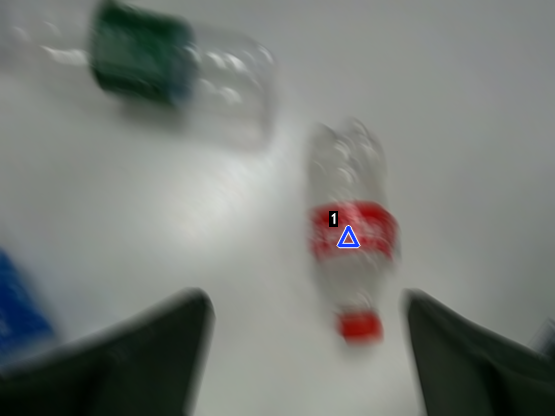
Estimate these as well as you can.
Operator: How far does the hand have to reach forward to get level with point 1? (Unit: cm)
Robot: 10.6 centimetres
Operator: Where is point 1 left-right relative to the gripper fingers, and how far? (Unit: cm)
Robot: right by 2.5 centimetres
